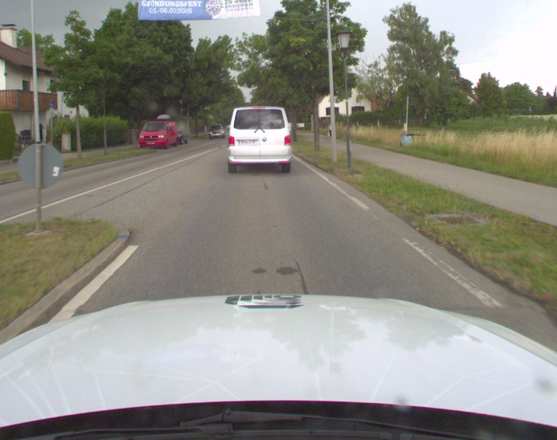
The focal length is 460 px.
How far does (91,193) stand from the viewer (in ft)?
34.1

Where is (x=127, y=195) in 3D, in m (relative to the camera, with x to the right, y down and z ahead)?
(-3.17, -0.50, 9.69)

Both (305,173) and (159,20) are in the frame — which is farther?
(159,20)

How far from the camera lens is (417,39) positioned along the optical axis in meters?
61.3

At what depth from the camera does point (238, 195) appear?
9560mm

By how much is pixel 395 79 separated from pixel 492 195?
57858 millimetres

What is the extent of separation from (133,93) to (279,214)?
19582 millimetres

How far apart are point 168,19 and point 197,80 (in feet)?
93.8

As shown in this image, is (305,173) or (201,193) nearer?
(201,193)

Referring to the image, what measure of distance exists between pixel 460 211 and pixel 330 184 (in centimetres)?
381

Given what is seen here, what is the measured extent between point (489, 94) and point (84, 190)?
6403cm

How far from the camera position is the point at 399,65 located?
63496mm

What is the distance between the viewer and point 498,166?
14.0m

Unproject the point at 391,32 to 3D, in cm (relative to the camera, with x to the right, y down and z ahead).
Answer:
(1561, -2522, 6081)

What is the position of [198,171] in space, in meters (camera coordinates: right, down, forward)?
(-2.47, -1.46, 14.16)

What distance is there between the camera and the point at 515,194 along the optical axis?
9.56 meters

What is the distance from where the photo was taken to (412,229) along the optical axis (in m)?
6.67

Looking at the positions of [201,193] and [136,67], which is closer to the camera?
[201,193]

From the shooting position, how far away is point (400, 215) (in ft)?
24.9

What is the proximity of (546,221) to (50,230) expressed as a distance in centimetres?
685

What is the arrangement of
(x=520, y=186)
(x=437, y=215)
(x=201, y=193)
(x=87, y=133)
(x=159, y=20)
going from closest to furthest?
(x=437, y=215) < (x=201, y=193) < (x=520, y=186) < (x=159, y=20) < (x=87, y=133)

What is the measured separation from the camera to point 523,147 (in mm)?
12946

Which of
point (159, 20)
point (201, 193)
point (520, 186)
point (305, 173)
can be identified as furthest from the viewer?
point (159, 20)
